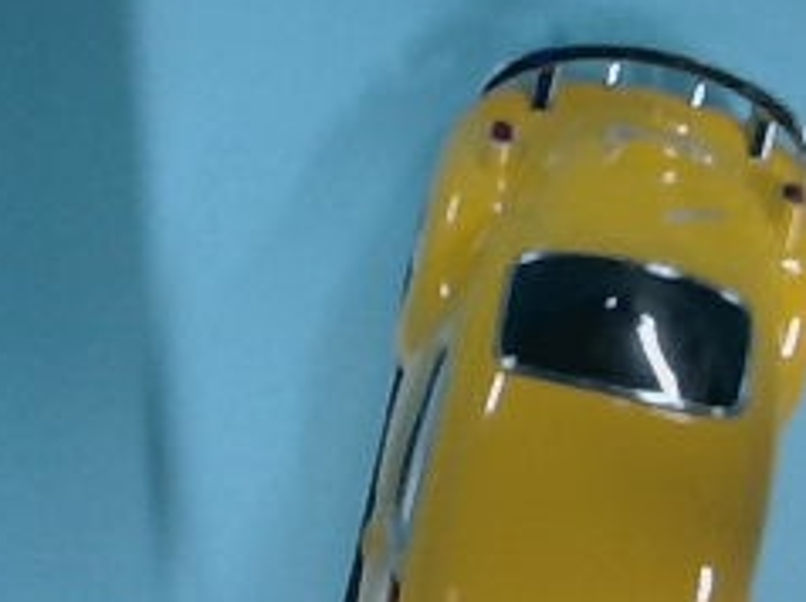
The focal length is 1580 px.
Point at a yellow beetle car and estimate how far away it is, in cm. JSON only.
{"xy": [621, 262], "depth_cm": 16.5}
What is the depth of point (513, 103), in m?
0.183
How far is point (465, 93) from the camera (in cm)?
19.8
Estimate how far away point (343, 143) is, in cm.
19.9
